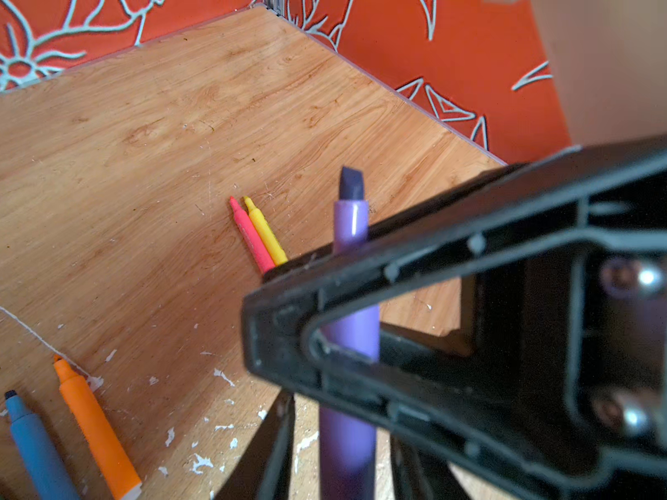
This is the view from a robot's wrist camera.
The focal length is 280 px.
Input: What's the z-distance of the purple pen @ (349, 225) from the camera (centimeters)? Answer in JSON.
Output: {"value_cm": 6.9}
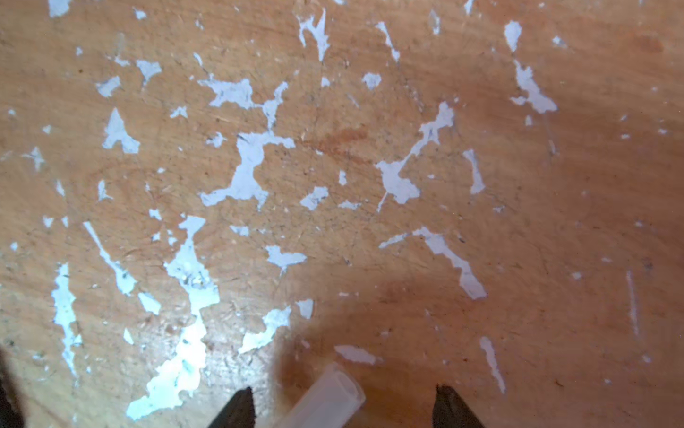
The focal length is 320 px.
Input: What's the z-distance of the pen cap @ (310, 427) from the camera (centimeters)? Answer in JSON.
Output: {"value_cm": 10.2}
